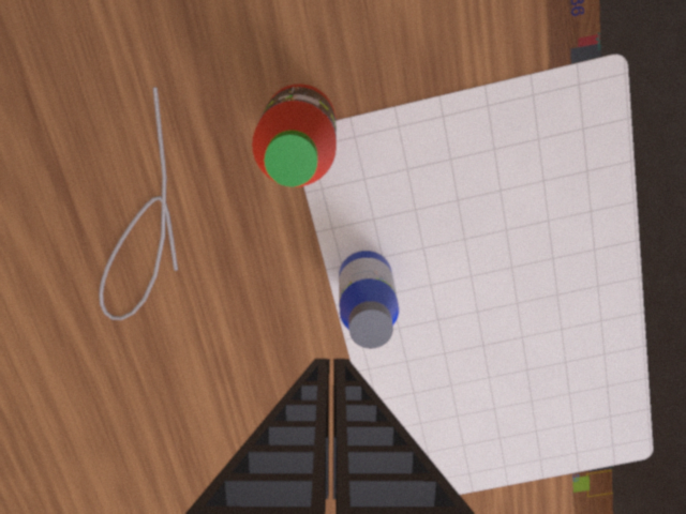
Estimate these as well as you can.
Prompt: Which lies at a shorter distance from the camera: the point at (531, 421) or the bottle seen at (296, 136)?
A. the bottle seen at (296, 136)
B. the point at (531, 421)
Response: A. the bottle seen at (296, 136)

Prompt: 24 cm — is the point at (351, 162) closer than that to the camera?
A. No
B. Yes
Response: A. No

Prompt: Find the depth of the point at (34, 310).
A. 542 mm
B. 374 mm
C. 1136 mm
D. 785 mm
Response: A. 542 mm

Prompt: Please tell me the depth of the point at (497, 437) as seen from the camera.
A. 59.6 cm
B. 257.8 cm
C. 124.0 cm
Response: A. 59.6 cm

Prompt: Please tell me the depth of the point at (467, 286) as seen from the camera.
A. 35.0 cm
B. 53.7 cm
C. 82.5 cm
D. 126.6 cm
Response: B. 53.7 cm

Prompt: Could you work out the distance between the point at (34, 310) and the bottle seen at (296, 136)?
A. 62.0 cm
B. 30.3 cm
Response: B. 30.3 cm

